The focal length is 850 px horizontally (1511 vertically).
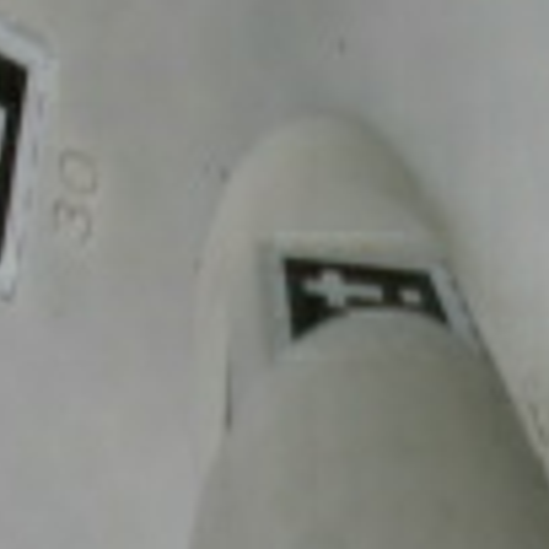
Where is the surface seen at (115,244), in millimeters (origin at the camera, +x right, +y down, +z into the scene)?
(-27, -3, 143)

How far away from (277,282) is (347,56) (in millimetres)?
40

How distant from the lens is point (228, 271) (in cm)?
13.7

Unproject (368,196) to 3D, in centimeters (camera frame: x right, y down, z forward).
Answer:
(1.5, -0.7, 13.2)

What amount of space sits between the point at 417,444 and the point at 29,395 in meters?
0.090

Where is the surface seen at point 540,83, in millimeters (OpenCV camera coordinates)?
(45, -18, 144)

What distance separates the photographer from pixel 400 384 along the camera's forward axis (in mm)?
82

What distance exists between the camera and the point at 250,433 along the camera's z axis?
87 mm

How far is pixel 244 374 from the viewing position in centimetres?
10.0

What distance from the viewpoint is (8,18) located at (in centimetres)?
13.5

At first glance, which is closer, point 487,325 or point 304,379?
point 304,379

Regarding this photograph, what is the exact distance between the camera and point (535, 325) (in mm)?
152

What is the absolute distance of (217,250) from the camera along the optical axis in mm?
141

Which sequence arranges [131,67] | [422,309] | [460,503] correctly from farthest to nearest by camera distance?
[131,67] → [422,309] → [460,503]

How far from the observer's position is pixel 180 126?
0.140 m

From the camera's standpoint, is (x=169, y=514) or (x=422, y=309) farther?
(x=169, y=514)

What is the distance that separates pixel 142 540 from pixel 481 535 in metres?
0.096

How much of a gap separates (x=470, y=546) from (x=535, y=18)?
3.48 inches

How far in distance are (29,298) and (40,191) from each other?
0.011 meters

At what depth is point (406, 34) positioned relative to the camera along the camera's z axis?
14.1 centimetres

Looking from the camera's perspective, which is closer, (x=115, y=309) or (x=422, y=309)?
(x=422, y=309)

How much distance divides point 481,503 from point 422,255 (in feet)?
0.167

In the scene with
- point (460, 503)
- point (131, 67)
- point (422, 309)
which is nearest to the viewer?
point (460, 503)
